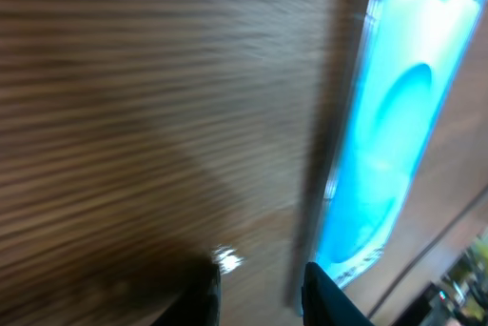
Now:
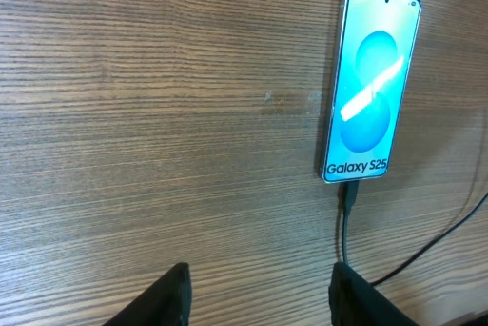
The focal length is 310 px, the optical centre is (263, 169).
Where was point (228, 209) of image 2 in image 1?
out of view
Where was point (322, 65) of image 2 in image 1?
[304, 154]
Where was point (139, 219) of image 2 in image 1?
out of view
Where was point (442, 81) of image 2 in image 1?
[458, 107]
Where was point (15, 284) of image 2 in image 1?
out of view
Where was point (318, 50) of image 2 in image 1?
[298, 129]
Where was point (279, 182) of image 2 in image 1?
out of view
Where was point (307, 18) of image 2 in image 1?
[276, 60]
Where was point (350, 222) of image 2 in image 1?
hidden
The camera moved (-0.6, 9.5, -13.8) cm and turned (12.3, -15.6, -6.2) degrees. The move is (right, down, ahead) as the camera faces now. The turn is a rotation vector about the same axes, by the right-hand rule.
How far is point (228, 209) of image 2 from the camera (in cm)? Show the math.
In image 1: out of view, so can't triangulate
Estimated depth ≈ 23.7 cm
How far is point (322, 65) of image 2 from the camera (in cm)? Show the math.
In image 1: (304, 154)
Lens distortion: small
Corrected for the turn = (304, 154) rotated by (-12.3, 15.6, 6.2) degrees = (395, 233)
Parallax in y = 233 - 65 = 168 px
Pixels from centre = 233 - 169 = 64 px
Depth = (focal length * move down - pixels from centre * move ahead) / parallax = (310 * 9.5 - 64 * (-13.8)) / 168 = (2945 - (-883.2)) / 168 = 3828.2 / 168 = 22.8 cm
